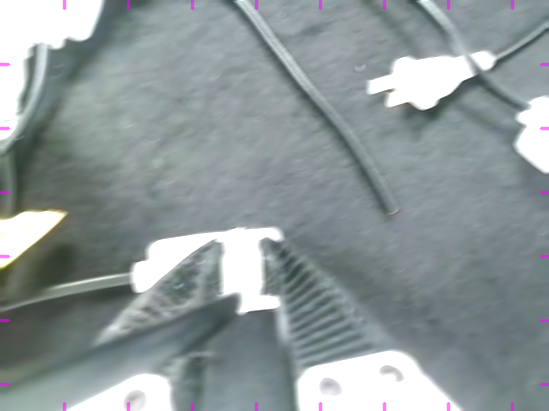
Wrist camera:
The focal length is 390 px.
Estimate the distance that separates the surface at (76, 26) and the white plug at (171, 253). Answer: about 3.8 inches
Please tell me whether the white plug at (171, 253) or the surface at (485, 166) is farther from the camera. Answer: the surface at (485, 166)
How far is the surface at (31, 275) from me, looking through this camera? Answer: about 5.9 inches
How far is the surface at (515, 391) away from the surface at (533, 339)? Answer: about 0.9 inches
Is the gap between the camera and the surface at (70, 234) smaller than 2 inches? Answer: no
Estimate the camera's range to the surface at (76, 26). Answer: about 5.9 inches
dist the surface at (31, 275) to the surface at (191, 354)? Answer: about 3.9 inches
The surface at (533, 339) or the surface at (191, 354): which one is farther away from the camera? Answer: the surface at (533, 339)
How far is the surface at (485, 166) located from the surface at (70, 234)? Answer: about 6.6 inches
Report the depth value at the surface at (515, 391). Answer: about 6.1 inches
